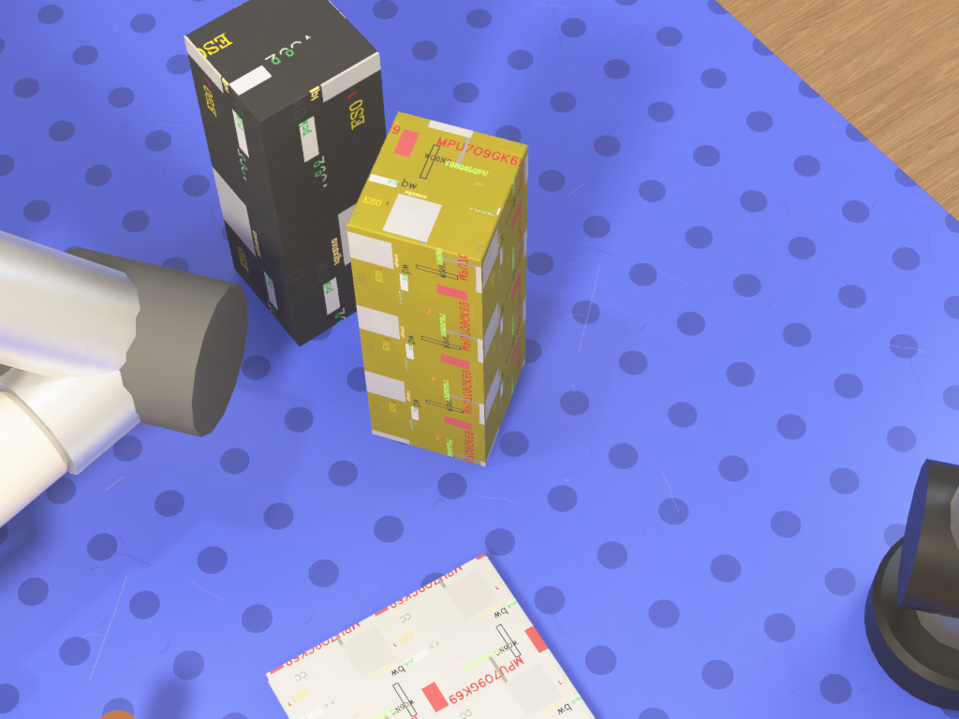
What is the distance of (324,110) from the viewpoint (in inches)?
38.89

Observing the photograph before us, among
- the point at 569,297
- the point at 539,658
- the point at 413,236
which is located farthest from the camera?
the point at 569,297

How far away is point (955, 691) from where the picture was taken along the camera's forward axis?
39.23 inches

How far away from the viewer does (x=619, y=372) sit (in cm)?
113.3

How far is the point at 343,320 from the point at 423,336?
16.4 cm

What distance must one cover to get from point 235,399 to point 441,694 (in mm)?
225

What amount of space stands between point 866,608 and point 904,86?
1451 millimetres

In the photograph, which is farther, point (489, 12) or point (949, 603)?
point (489, 12)

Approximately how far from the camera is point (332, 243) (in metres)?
1.08

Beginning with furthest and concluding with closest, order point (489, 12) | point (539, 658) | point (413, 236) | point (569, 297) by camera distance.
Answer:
point (489, 12)
point (569, 297)
point (539, 658)
point (413, 236)

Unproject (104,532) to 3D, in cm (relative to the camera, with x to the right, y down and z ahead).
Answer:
(-21.1, 9.7, 108.3)

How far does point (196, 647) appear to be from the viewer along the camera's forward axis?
104.6 cm

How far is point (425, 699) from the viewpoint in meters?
1.02

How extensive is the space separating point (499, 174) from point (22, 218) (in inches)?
15.16

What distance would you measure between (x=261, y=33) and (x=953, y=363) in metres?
0.45

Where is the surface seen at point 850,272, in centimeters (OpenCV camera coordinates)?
(22.5, -5.3, 116.7)

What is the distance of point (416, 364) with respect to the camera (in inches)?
40.43

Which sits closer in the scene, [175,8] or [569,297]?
[569,297]

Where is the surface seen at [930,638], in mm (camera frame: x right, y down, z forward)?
(236, 146, 1006)

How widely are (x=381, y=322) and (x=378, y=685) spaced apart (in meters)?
0.19

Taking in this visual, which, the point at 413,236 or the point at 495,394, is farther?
the point at 495,394

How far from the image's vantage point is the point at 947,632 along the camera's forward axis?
992 millimetres

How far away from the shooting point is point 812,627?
104.8 cm
